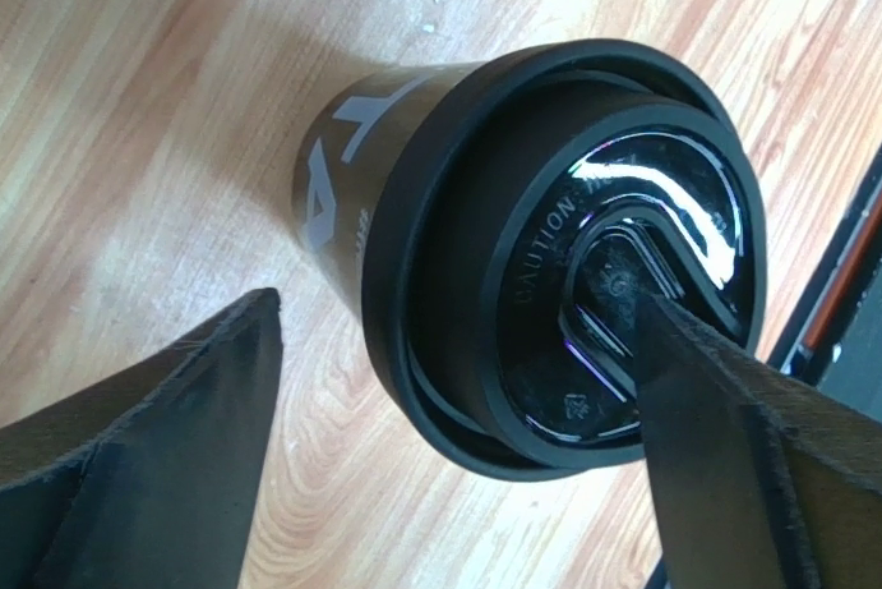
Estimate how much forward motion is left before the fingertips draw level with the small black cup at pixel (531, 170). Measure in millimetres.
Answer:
9 mm
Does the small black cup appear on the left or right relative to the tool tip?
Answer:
Right
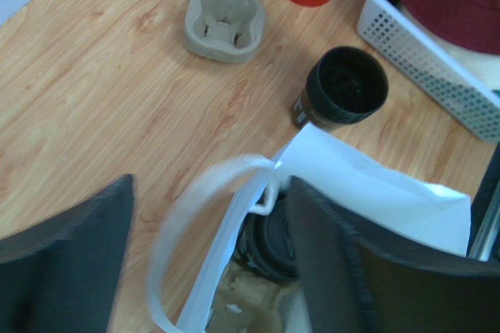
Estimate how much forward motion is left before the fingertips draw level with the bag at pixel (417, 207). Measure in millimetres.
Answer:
45 mm
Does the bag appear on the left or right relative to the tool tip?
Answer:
Right
